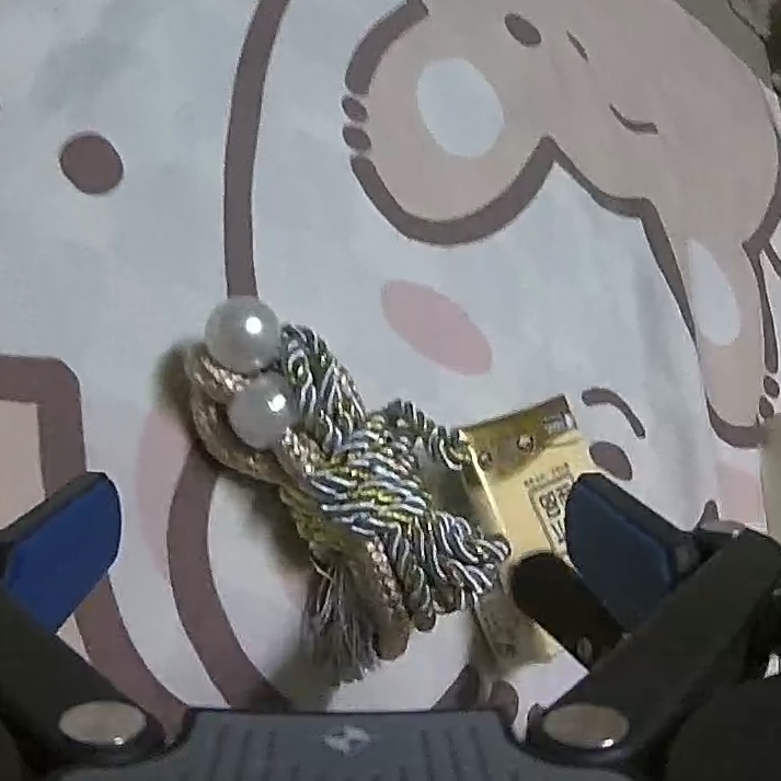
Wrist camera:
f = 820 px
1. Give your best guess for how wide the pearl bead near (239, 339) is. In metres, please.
0.019
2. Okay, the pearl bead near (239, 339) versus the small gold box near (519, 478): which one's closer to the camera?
pearl bead
